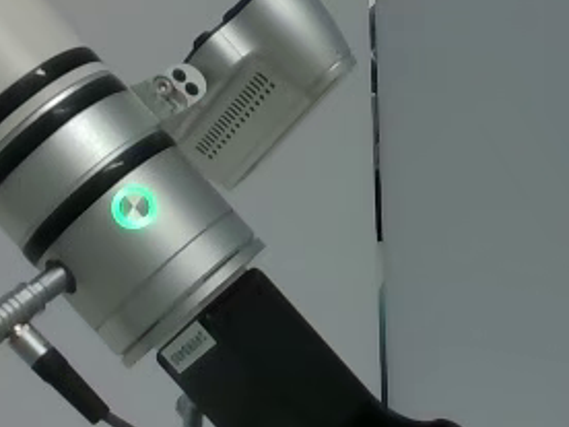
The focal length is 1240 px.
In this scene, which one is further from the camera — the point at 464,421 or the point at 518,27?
the point at 464,421

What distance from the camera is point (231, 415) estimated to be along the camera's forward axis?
337 millimetres

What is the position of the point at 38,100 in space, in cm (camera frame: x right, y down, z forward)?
(-6.3, -2.9, 32.4)

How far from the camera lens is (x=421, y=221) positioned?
0.776 metres

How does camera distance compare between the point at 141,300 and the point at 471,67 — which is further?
the point at 471,67

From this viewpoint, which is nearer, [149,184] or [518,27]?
[149,184]

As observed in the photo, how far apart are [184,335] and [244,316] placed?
16 mm

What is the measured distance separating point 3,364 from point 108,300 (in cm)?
43.6

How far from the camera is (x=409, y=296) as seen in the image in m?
0.798

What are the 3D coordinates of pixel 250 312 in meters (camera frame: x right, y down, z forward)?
(-0.009, 0.026, 0.332)

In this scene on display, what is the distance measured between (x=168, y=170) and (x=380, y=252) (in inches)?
19.90

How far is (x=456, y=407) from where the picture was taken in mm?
759

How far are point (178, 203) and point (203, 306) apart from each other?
28 mm

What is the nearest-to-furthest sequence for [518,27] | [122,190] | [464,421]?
[122,190], [518,27], [464,421]

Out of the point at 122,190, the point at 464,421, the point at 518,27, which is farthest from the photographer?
the point at 464,421

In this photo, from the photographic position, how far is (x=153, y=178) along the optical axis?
327 mm

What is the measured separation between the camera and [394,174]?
0.799 meters

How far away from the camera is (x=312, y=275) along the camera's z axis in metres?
0.811

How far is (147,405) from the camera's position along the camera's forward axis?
778 mm

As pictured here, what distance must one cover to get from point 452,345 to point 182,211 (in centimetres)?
45.6

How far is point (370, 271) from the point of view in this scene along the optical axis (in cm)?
82.6

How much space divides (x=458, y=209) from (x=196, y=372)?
0.423 m

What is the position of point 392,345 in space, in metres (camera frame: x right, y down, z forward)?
(0.072, 0.088, 0.824)
